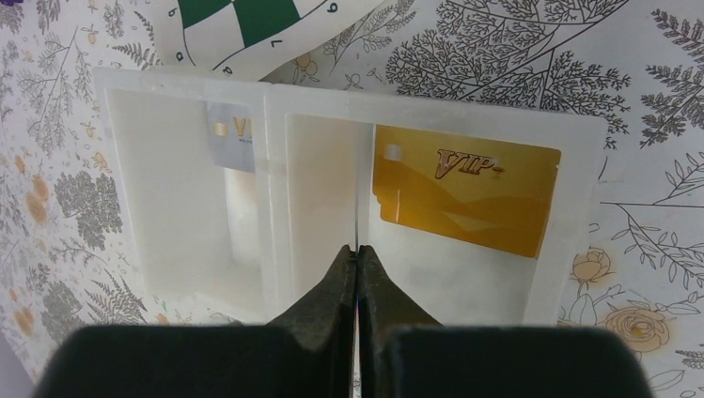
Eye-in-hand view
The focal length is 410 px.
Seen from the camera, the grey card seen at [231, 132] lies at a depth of 0.270 m.
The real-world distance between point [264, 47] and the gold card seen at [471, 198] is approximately 0.144 m.
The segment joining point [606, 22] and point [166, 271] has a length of 0.281 m.
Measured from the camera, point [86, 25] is 0.331 m away.
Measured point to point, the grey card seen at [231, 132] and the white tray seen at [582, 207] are 0.216 m apart.
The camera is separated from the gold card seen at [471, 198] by 0.203 m.
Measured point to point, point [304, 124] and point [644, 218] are 0.159 m apart.
